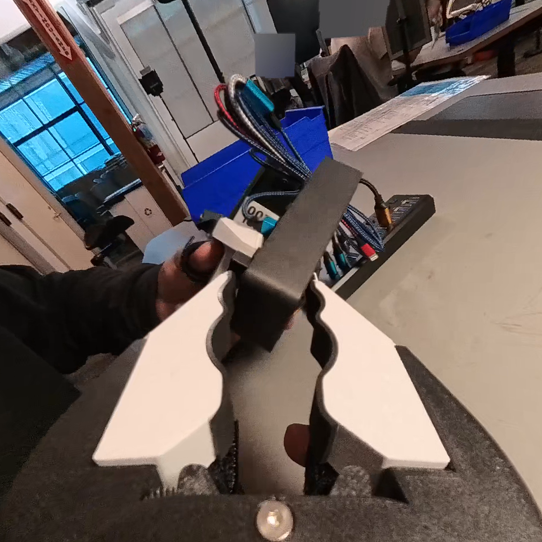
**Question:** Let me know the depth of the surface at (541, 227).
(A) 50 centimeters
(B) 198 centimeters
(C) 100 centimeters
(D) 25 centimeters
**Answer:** (D)

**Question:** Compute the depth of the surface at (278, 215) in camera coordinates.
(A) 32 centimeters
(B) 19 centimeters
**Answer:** (A)

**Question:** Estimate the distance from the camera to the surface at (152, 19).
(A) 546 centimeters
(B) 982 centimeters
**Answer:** (A)

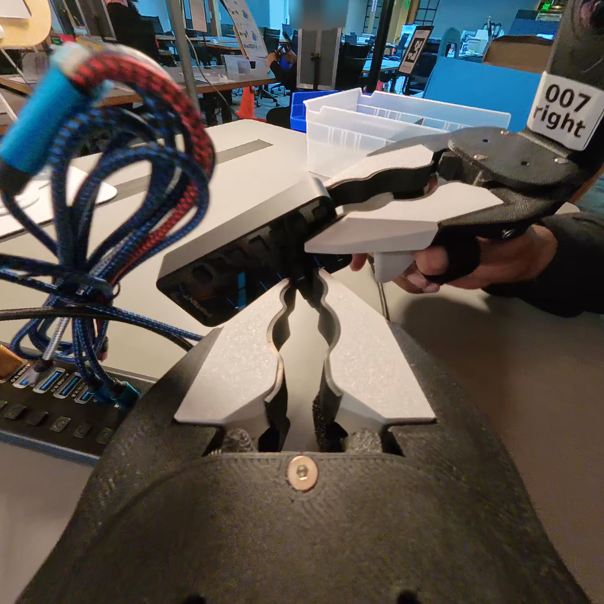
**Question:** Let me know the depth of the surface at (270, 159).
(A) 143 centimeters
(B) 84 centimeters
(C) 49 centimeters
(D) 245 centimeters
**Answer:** (C)

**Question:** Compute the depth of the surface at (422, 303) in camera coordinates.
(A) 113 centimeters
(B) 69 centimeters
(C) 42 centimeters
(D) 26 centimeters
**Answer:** (D)

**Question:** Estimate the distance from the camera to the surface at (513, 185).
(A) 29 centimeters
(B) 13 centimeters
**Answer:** (B)

